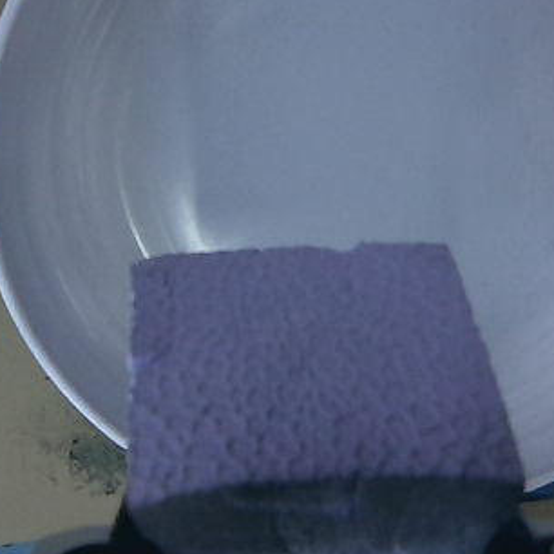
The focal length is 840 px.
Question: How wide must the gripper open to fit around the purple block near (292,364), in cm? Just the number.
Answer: 5.1

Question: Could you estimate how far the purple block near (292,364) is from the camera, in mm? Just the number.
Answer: 118

